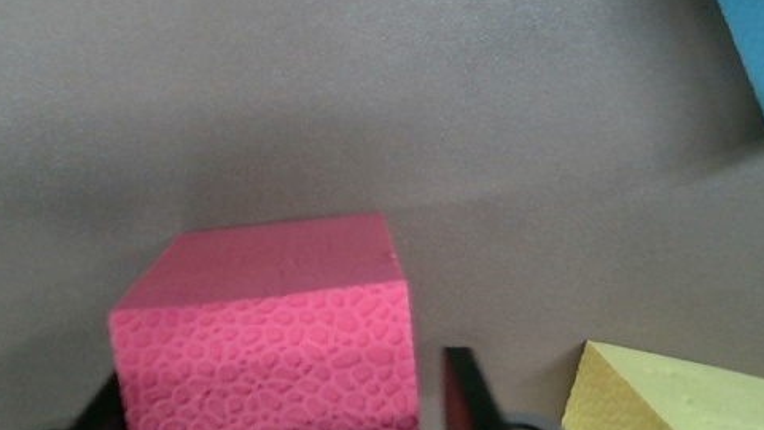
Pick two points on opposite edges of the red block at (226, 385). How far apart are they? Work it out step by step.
Real size ≈ 5.8 cm
Edge pixels: (124, 396), (414, 367)
Size in pixels = √((414 - 124)² + (396 - 367)²) = 291 px
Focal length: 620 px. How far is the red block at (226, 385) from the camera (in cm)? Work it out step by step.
Distance = focal length · real size / size in pixels = 620 · 5.8 / 291 = 12.4 cm
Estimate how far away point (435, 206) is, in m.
0.181
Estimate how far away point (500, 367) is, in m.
0.188
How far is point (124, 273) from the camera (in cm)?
18.1
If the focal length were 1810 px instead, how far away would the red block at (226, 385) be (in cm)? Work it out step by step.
Distance = focal length · real size / size in pixels = 1810 · 5.8 / 291 = 36.1 cm
